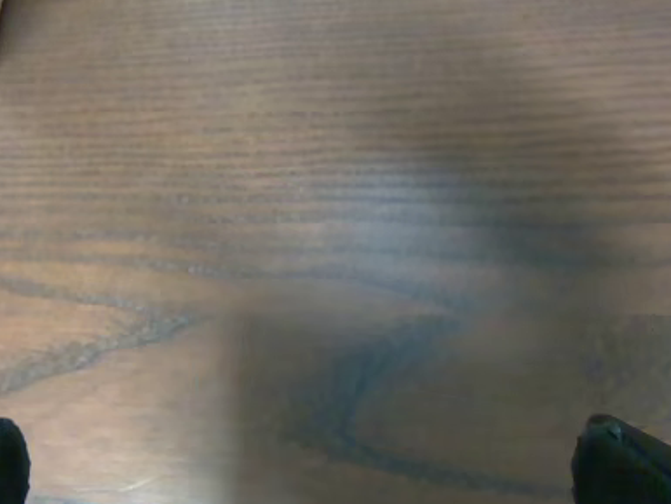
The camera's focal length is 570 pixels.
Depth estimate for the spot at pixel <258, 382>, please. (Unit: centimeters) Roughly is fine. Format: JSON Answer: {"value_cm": 18}
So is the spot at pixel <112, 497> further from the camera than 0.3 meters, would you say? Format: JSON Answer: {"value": false}
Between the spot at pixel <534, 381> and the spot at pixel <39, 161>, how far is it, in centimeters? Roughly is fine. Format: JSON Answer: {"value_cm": 19}
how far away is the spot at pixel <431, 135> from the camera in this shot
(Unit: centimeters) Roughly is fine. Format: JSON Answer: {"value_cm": 21}
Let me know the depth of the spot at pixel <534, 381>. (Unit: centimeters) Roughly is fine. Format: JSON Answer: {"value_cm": 17}
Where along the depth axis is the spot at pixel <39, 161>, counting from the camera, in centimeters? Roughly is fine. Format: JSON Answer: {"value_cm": 21}
